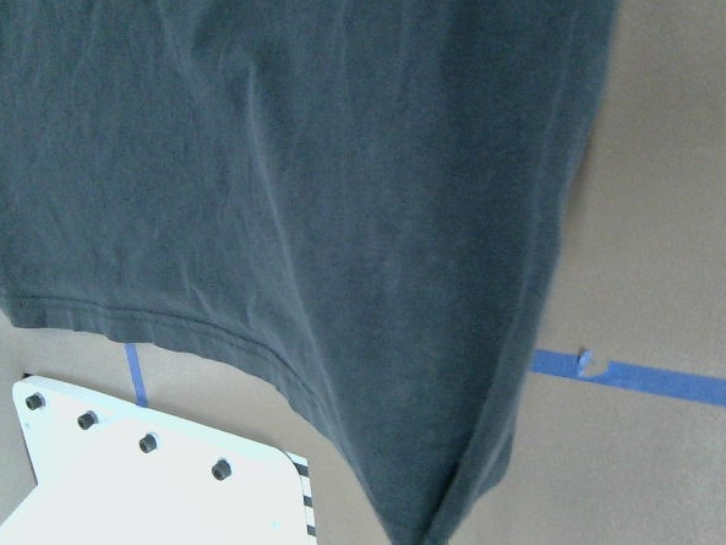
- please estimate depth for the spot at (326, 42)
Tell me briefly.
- The spot at (326, 42) lies at roughly 21 centimetres from the camera.
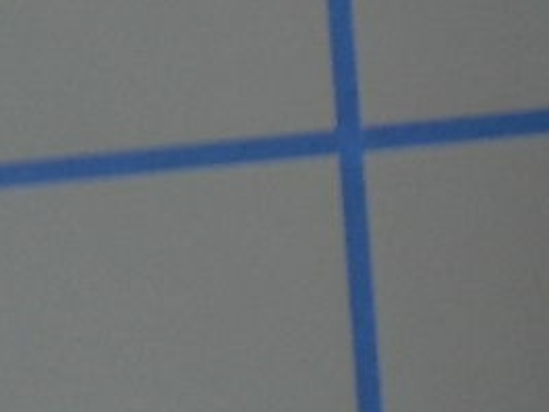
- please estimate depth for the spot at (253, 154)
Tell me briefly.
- The spot at (253, 154) lies at roughly 40 centimetres from the camera.
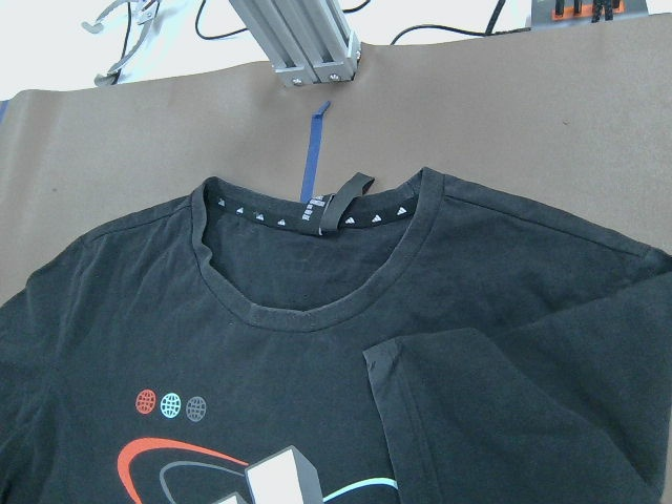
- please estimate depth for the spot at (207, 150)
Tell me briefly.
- The spot at (207, 150) lies at roughly 43 centimetres from the camera.
